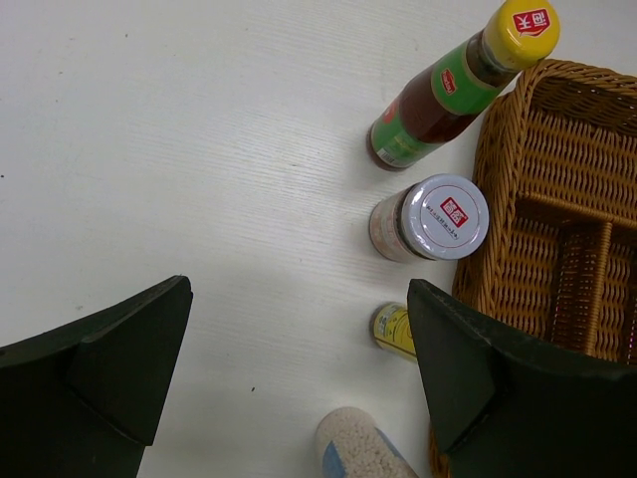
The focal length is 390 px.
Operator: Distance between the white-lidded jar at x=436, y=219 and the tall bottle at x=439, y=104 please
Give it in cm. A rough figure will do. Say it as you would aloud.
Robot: eight centimetres
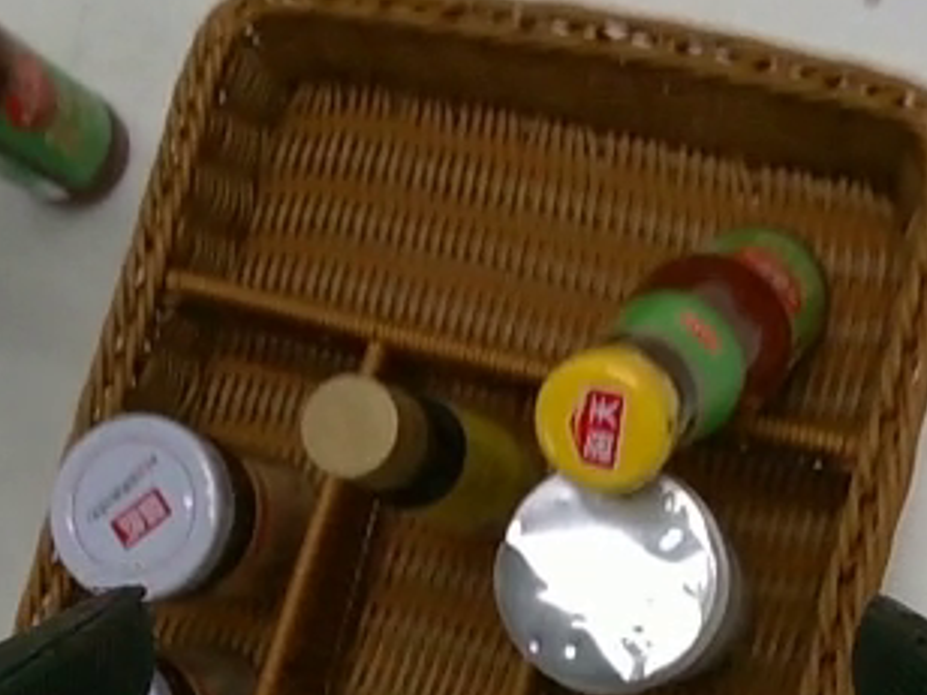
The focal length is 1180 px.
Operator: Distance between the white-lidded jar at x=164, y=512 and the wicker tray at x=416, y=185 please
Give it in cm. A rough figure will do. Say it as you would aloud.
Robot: eighteen centimetres
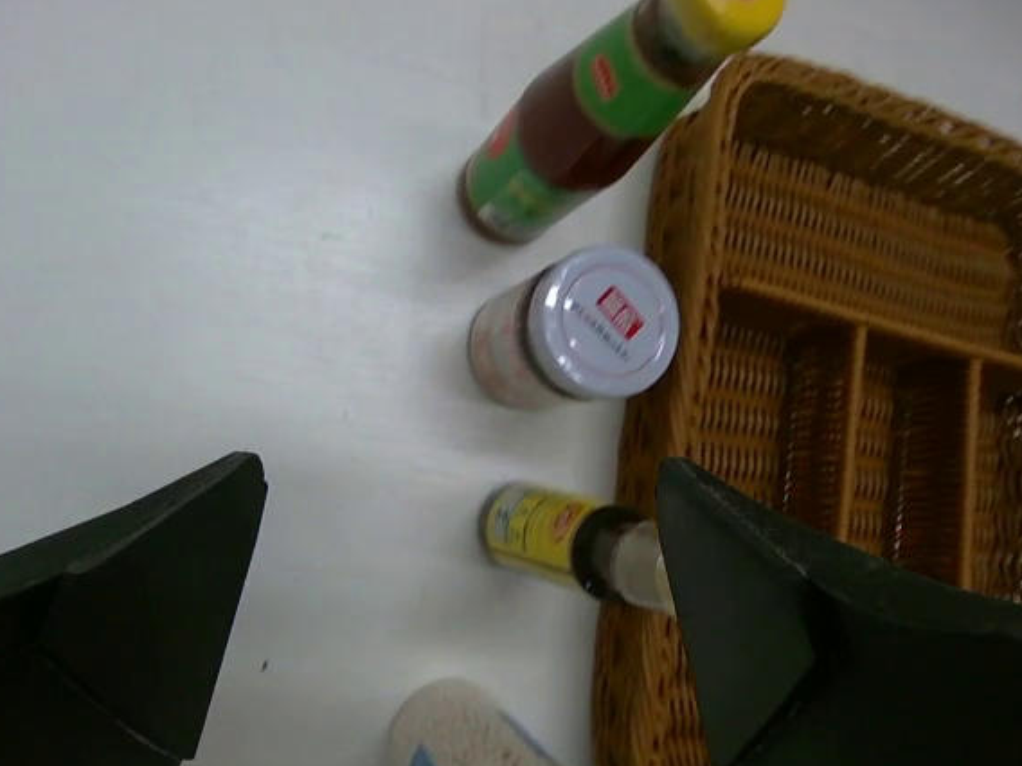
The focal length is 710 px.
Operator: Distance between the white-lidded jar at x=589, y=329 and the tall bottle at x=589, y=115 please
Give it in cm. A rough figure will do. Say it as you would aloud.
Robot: eight centimetres
